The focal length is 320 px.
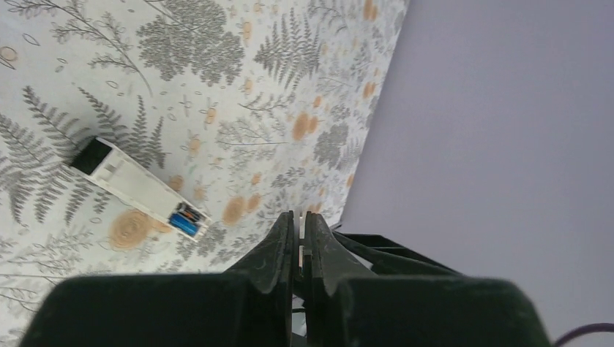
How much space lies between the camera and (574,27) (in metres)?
0.657

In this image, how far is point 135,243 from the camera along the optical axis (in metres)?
0.292

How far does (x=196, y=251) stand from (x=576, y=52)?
0.832 meters

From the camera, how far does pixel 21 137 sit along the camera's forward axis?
0.192m

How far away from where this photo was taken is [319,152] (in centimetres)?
59.5

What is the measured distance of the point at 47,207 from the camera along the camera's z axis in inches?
8.55

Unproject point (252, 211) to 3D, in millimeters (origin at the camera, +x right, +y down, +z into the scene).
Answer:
(-79, 55, 455)

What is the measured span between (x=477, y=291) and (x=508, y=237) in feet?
2.764

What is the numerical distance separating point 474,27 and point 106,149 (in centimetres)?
81.3

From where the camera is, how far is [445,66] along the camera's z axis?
0.770 m

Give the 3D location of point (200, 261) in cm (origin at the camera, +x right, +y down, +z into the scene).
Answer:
(-13.3, 11.0, 38.9)

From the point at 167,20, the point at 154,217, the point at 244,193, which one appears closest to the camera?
the point at 167,20

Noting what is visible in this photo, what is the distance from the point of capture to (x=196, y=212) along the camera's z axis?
320 millimetres

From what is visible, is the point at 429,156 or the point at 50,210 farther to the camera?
the point at 429,156

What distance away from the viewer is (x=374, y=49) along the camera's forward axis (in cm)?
66.6

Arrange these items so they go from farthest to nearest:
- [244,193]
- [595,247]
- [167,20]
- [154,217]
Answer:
[595,247] → [244,193] → [154,217] → [167,20]

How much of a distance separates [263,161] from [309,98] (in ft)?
0.429

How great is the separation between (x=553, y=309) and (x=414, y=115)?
0.542 m

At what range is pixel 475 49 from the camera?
0.739 m

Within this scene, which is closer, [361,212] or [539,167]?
[539,167]

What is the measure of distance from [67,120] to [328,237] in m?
0.207

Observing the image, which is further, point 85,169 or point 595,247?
point 595,247

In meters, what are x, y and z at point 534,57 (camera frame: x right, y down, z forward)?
(0.503, -0.257, 0.689)
